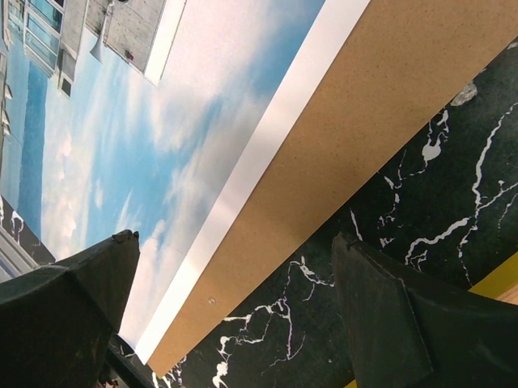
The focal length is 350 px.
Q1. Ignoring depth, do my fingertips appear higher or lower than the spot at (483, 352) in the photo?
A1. higher

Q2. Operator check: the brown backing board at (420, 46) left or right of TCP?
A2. right

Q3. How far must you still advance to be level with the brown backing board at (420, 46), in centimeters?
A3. 3.0 centimeters

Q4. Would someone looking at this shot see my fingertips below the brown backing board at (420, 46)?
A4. yes

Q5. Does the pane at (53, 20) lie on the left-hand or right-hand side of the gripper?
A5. left

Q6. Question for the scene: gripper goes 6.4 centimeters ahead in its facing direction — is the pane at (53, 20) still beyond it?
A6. yes

